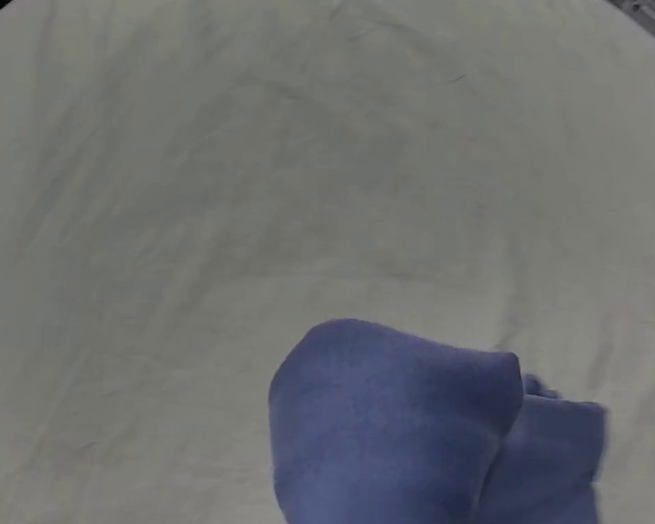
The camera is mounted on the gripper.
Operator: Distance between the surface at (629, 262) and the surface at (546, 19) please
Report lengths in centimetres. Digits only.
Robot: 36.8
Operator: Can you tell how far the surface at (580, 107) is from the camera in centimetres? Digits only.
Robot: 33.1
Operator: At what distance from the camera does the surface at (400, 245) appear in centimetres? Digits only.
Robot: 23.0
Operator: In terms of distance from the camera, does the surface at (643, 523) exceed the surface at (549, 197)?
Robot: No
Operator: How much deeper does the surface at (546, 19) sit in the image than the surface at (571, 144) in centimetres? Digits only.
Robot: 11.2
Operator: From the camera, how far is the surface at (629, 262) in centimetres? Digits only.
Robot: 24.9
